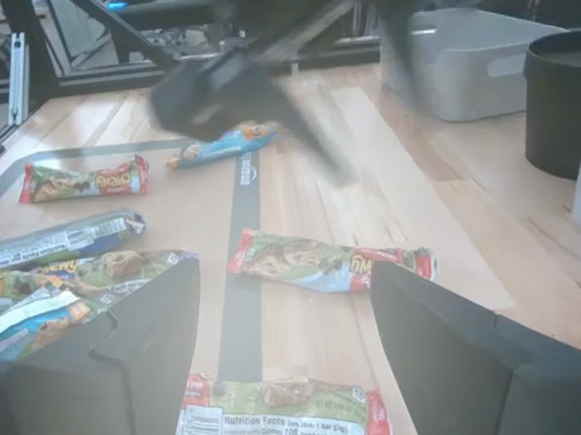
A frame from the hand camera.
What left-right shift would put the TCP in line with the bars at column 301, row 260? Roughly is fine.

right by 27mm

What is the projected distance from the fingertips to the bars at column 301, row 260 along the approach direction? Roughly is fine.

163mm

